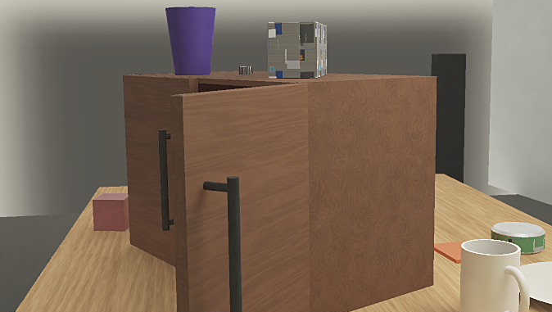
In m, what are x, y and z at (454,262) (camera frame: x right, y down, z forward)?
(0.276, 0.164, 1.057)

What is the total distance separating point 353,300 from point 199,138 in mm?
369

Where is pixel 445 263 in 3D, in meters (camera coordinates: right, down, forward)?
(0.262, 0.166, 1.057)

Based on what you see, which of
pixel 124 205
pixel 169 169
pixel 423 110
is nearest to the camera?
pixel 423 110

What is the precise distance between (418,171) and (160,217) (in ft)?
1.357

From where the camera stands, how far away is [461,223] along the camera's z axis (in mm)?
1296

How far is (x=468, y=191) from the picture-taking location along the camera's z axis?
5.197 ft

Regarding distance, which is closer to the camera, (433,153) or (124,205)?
(433,153)

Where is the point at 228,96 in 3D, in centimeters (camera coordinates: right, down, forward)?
(-4.5, -5.6, 64.2)

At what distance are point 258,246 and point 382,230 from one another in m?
0.239

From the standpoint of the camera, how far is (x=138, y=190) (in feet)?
3.730

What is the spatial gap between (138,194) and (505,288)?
614 mm

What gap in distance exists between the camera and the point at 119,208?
4.188ft

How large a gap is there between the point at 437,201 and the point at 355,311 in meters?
0.666

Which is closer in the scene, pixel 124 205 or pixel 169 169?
pixel 169 169

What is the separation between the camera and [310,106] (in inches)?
31.29

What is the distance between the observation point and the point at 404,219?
911 millimetres

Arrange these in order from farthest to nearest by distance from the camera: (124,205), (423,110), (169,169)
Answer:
(124,205), (169,169), (423,110)

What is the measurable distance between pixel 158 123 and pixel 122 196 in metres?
0.297

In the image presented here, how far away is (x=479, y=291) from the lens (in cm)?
78.9

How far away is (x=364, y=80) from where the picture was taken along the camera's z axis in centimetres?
83.9

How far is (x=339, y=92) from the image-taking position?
818mm
